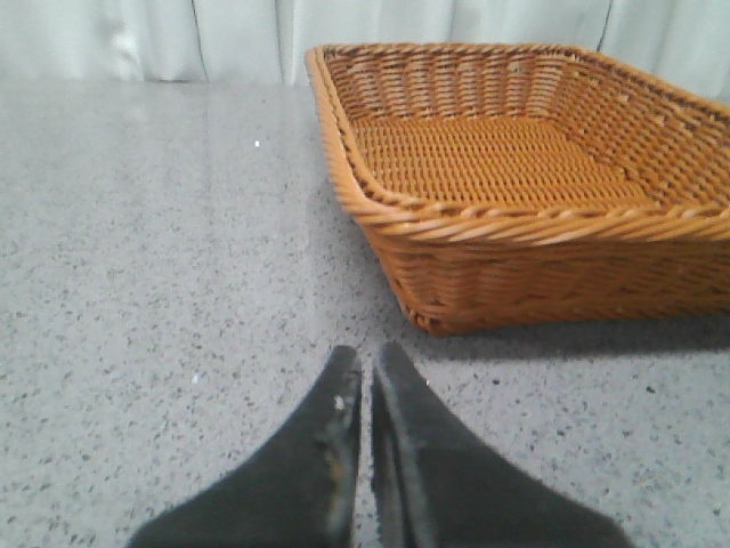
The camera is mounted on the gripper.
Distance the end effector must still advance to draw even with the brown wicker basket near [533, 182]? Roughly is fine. 26 centimetres
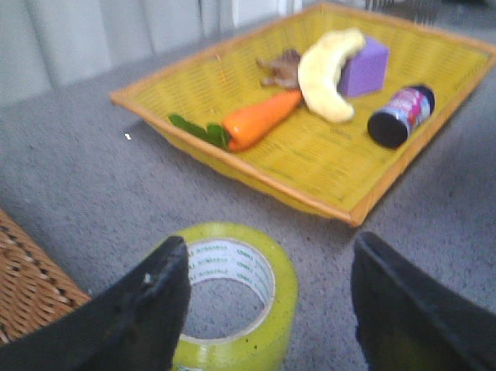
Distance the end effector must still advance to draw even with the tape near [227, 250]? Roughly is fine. 18 centimetres
